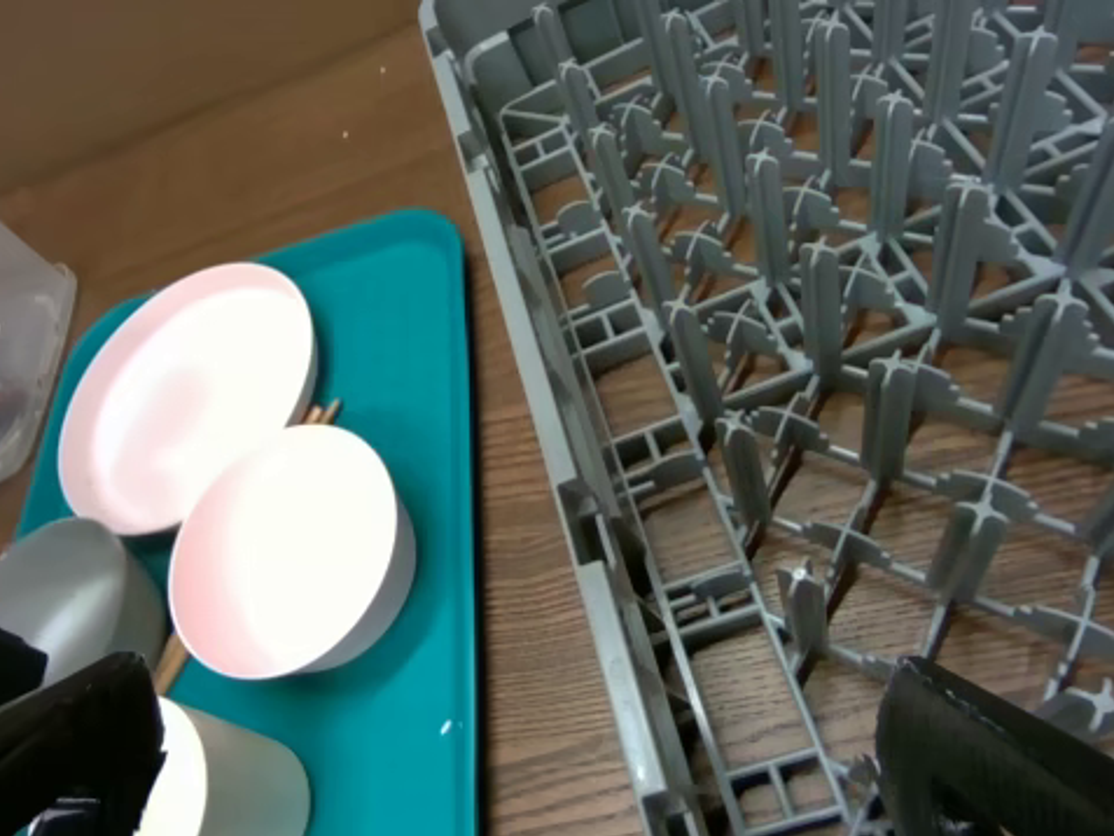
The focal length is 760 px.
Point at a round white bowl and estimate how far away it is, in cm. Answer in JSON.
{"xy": [197, 381], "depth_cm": 48.2}
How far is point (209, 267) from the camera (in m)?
0.547
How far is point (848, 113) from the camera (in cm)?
34.6
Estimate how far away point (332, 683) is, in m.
0.357
